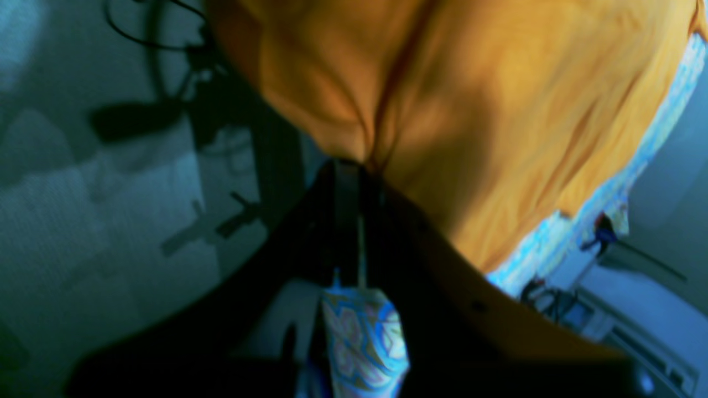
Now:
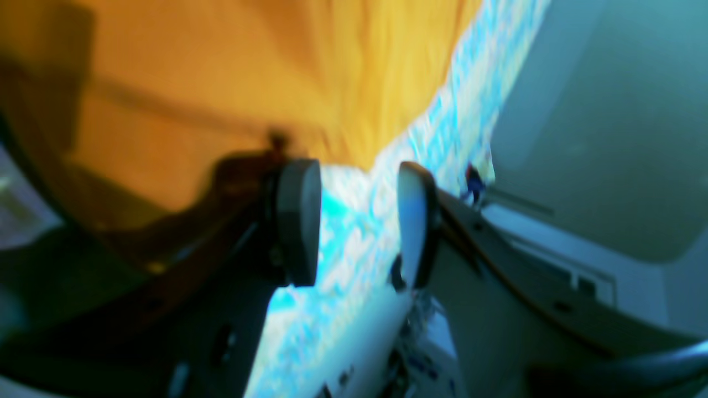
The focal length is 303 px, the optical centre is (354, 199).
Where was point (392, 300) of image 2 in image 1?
hidden
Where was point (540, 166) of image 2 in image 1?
[685, 230]
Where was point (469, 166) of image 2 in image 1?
[601, 214]
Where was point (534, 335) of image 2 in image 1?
on the gripper
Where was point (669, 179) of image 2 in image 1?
out of view
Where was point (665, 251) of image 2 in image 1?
out of view
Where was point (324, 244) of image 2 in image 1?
[524, 245]
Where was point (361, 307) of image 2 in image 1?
hidden
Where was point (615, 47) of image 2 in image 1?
out of view
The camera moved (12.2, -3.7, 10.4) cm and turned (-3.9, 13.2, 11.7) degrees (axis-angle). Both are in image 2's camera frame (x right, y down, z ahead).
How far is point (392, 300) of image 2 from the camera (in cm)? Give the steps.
In image 1: hidden, so can't triangulate
Depth ~ 59.9 cm
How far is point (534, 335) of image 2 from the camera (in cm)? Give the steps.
In image 1: it moves with the camera, so can't triangulate
Depth ~ 5.5 cm
